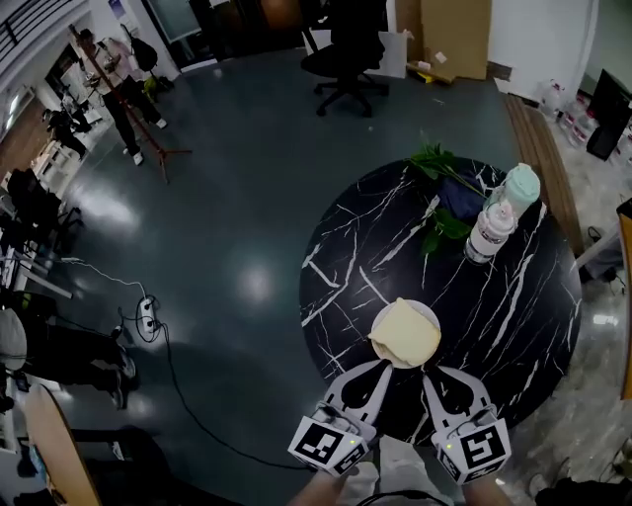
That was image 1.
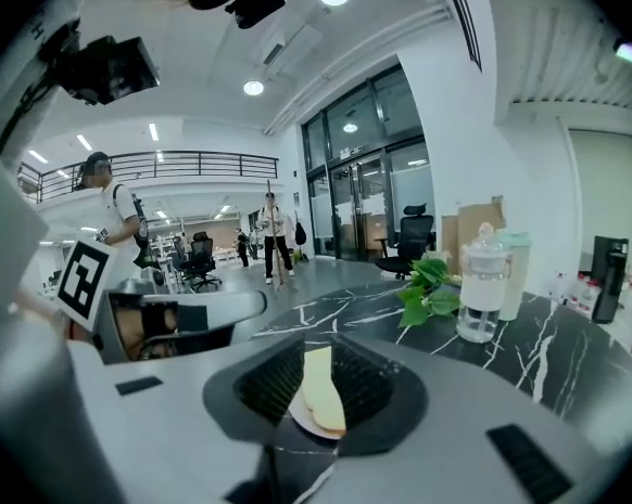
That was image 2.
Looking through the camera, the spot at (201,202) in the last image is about 4.2 m away.
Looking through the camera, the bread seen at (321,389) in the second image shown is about 0.2 m away.
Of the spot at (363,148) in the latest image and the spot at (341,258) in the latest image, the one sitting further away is the spot at (341,258) in the latest image.
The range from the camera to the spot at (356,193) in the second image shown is 3.8 m.
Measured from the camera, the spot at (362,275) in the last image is 2.9 m away.
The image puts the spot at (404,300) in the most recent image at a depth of 0.4 m.
